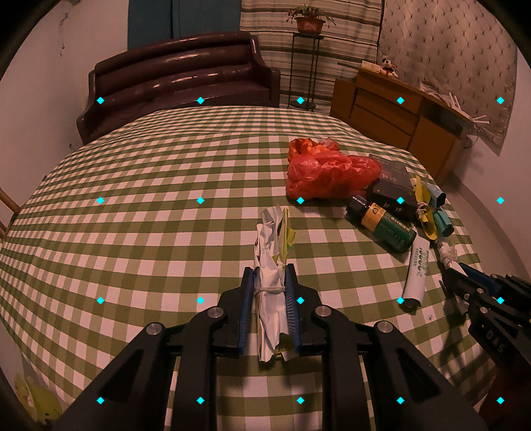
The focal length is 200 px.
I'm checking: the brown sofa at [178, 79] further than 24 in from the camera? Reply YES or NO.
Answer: YES
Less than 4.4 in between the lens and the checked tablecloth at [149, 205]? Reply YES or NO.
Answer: NO
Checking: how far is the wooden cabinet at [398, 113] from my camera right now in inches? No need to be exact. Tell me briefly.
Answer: About 46 in from the camera.
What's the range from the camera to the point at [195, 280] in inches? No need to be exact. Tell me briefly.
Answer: About 5 in from the camera.
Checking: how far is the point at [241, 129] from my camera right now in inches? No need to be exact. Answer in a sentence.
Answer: The point at [241, 129] sits about 13 in away.
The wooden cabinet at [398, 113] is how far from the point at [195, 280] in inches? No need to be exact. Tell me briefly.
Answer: About 68 in, straight-line.
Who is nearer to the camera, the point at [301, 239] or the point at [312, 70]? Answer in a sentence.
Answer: That's the point at [301, 239].
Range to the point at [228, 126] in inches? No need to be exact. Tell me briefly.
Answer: Looks like 14 in.
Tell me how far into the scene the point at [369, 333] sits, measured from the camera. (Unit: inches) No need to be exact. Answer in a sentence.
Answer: It's about 3 in away.
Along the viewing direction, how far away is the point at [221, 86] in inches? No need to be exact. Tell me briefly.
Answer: About 62 in from the camera.
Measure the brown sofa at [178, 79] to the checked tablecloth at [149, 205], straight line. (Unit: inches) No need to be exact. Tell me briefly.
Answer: Just about 78 in.
